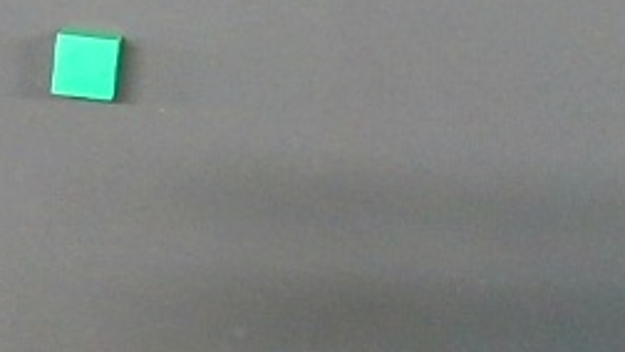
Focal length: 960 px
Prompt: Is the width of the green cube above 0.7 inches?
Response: Yep.

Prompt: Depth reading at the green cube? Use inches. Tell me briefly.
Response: Depth: 21.9 inches.

